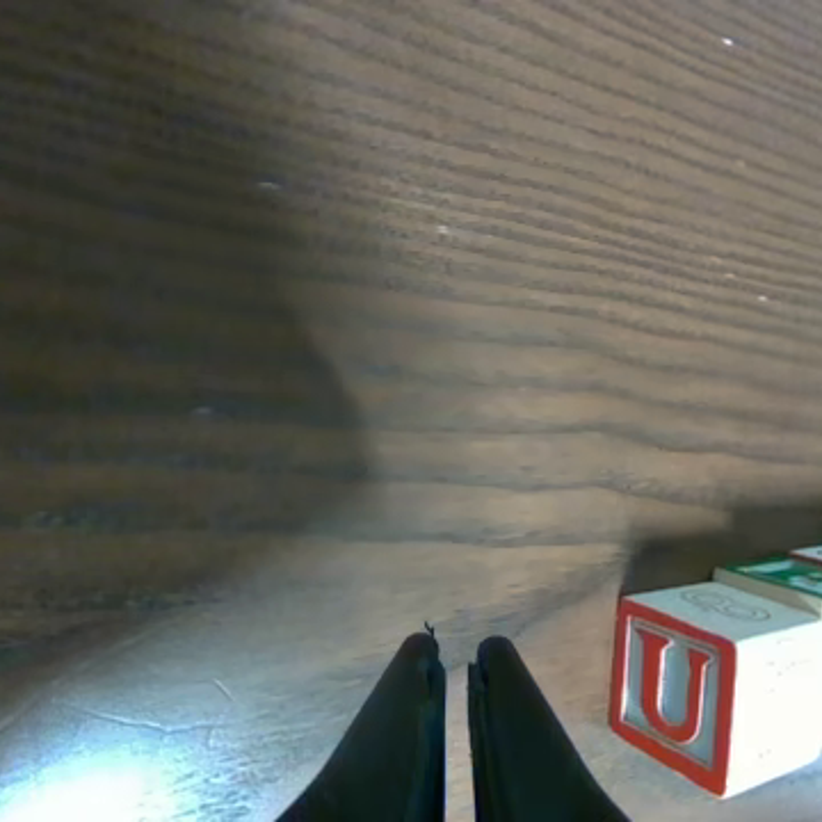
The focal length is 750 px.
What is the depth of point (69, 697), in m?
0.100
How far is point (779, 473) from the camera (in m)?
0.190
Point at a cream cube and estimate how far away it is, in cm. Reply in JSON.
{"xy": [722, 654], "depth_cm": 13.5}
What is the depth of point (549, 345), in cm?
14.3
